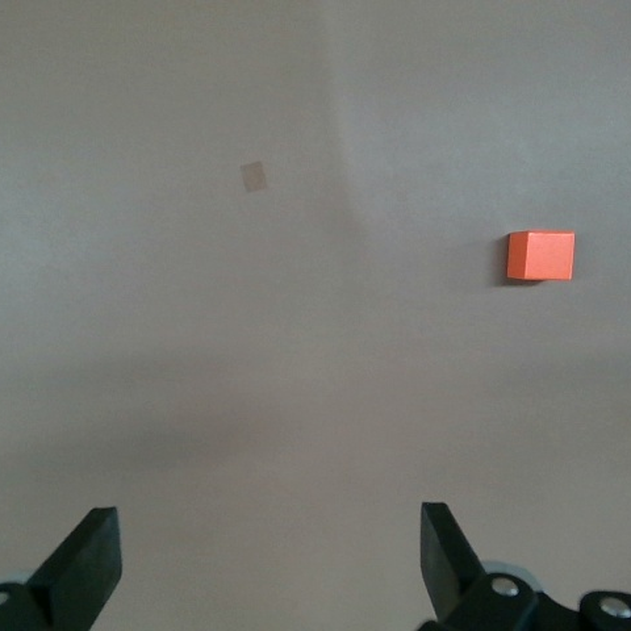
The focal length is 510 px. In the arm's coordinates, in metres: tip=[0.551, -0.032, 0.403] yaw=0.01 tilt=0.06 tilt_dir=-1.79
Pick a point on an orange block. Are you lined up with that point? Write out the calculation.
Orange block: at (539, 253)
Where the gripper would land: (301, 325)
Gap right in the picture ≈ 0.243 m
Gap up in the picture ≈ 0.076 m
Picture right, in the arm's axes = (cos(yaw), sin(yaw)) = (cos(0.01), sin(0.01)) = (1.000, 0.010)
Picture up, in the arm's axes = (-sin(yaw), cos(yaw)) = (-0.010, 1.000)
Move = gap right × picture right + gap up × picture up = 0.243 × (1.000, 0.010) + 0.076 × (-0.010, 1.000) = (0.242, 0.078) m
New position = tip + move = (0.551, -0.032) + (0.242, 0.078) = (0.793, 0.046) m
Distance to move = √(0.242² + 0.078²) = 0.254 m
Lined up (within 0.02 m)? 0.254 ≥ 0.02, so no
